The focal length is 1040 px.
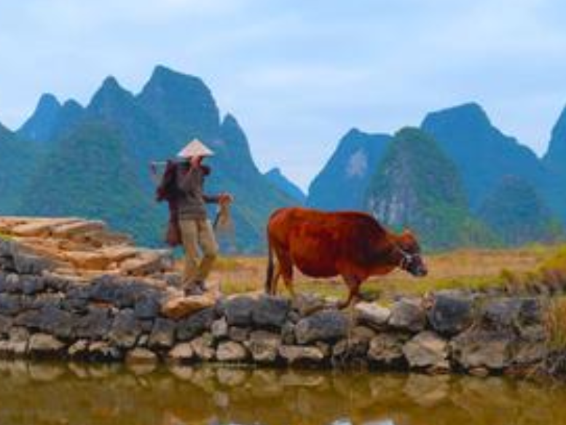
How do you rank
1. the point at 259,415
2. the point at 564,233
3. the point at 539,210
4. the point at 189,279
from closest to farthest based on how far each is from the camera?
the point at 259,415 < the point at 189,279 < the point at 564,233 < the point at 539,210

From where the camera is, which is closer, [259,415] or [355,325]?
[259,415]

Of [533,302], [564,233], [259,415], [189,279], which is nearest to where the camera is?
[259,415]

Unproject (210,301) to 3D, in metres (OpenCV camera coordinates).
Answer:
(-0.72, 0.87, 10.23)

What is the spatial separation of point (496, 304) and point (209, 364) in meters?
2.82

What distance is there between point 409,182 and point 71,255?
6591 cm

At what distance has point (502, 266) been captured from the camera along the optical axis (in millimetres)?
13280

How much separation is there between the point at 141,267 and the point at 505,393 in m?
5.22

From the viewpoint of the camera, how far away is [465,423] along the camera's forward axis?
6.87m

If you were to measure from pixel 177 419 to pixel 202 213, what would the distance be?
148 inches

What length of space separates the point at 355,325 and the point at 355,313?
116 mm

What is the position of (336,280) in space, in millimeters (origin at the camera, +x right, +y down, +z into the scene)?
(723, 908, 13941)

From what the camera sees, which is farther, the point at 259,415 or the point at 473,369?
the point at 473,369

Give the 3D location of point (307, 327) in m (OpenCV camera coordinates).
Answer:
(0.23, 1.06, 9.56)

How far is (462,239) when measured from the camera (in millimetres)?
21400

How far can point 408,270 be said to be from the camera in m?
9.84

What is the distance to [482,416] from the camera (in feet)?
23.2

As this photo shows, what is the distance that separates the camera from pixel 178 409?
7.71 metres

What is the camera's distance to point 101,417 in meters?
7.42

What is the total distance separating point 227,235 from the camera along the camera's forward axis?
1272 cm

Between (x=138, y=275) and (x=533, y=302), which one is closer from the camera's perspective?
(x=533, y=302)

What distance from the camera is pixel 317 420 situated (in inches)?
281

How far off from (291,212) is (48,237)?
387 centimetres
